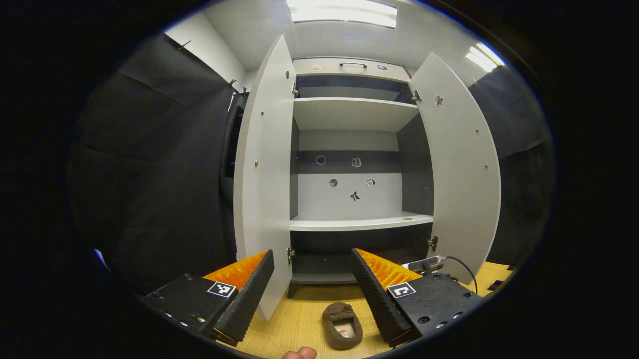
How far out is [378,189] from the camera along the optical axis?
692 millimetres

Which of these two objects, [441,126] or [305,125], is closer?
[441,126]

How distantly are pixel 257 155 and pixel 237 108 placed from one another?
38.03 inches

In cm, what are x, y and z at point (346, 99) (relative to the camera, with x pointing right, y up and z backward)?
(9.7, 31.9, -47.4)

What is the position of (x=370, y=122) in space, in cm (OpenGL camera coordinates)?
(23.0, 29.7, -63.7)

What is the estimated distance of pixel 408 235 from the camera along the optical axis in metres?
0.547

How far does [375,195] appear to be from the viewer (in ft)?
2.268

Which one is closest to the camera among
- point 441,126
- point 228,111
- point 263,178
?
point 263,178

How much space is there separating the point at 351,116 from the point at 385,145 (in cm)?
24.2

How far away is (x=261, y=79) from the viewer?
19.2 centimetres

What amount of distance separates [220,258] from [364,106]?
105.3 cm

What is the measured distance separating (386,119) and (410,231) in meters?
0.533

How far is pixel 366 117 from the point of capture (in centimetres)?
59.0

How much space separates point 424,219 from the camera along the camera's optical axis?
1.278 ft

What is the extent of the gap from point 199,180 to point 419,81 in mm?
1056

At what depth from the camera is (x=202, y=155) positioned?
2.109ft

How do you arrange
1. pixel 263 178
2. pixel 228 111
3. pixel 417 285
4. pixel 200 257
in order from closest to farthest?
pixel 417 285 → pixel 263 178 → pixel 200 257 → pixel 228 111

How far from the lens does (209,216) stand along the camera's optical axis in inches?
25.61

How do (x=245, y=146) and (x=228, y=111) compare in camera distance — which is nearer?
(x=245, y=146)

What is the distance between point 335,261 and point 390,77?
2.703ft

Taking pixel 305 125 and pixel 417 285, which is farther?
pixel 305 125

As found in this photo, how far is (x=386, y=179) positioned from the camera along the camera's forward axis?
0.692 m

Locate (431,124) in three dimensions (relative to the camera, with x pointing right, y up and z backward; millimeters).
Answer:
(371, 212, -394)
